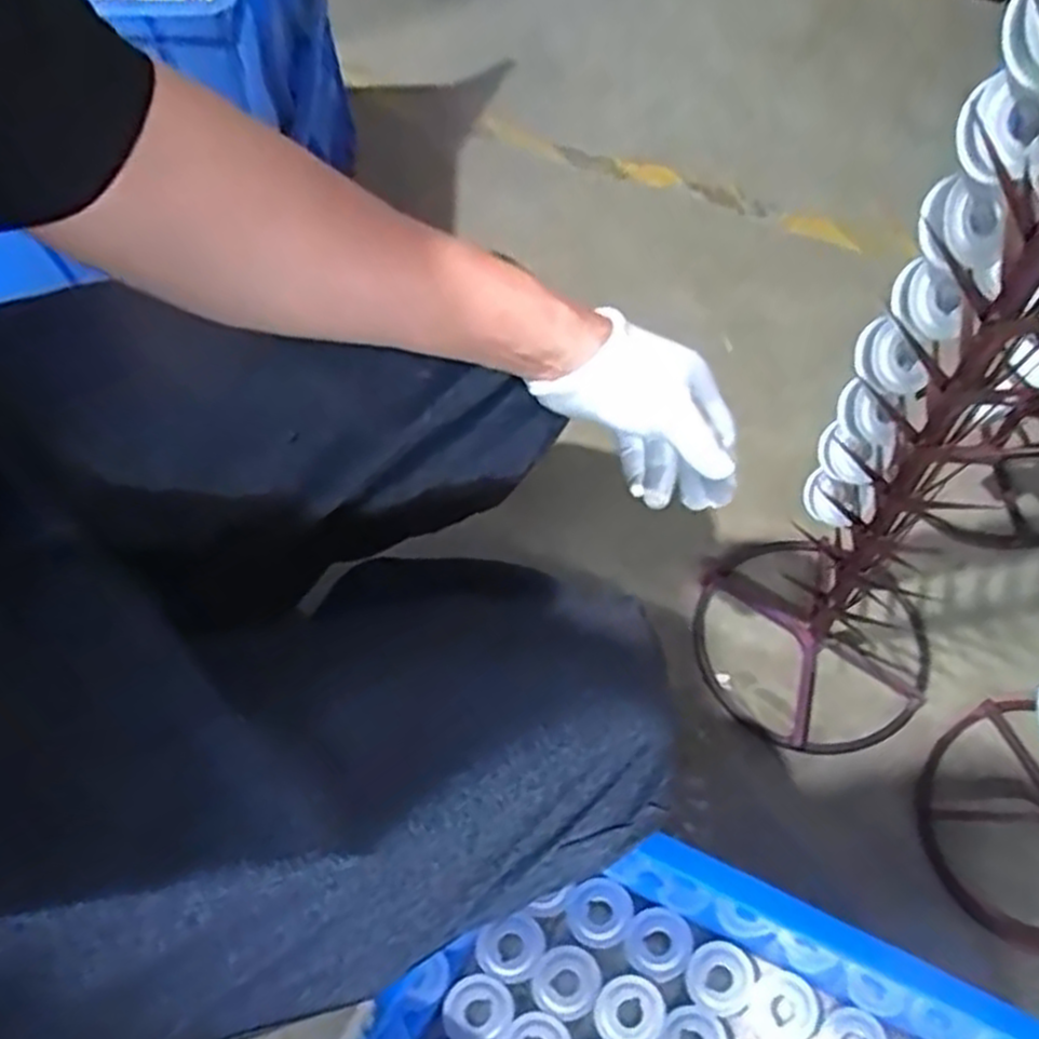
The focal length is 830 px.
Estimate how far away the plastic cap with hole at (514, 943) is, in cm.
56.6
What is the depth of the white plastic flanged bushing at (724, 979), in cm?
56.2
